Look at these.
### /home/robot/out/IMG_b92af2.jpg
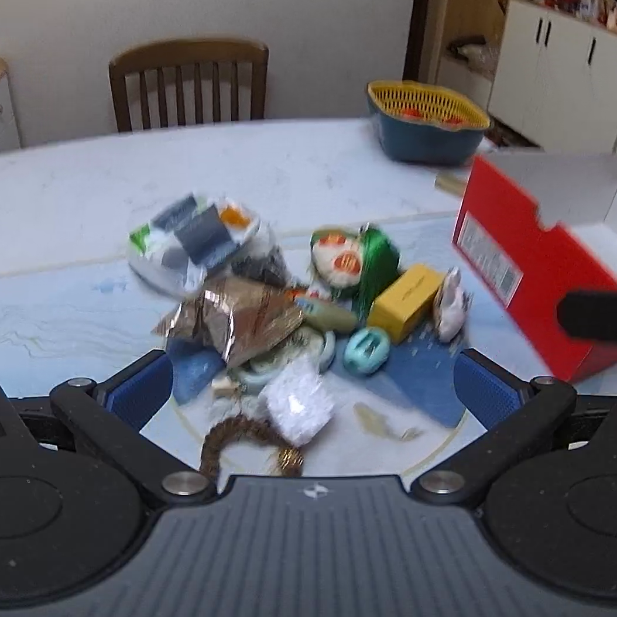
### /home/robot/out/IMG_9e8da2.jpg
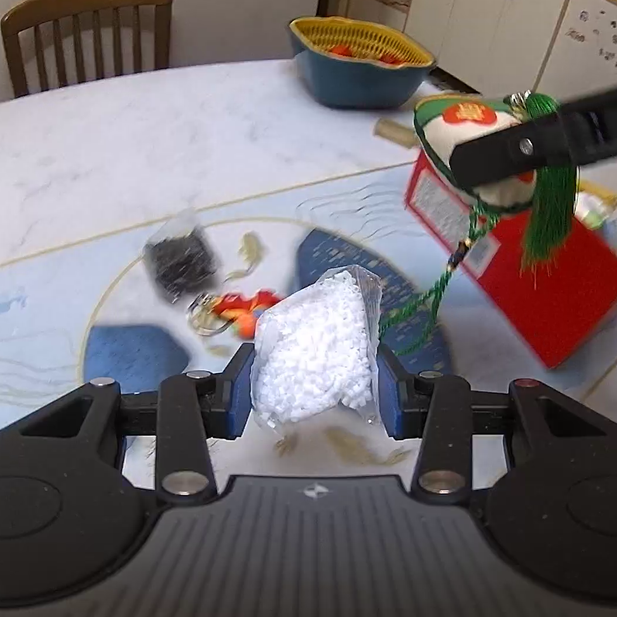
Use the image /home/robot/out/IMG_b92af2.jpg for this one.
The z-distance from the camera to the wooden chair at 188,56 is 111.5 centimeters.
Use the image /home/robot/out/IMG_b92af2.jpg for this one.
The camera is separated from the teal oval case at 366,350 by 32.4 centimeters.
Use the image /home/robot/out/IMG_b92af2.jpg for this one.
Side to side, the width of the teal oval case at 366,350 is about 4.2 centimeters.
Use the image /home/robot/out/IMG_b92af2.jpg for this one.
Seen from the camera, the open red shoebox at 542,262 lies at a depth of 33.3 centimeters.
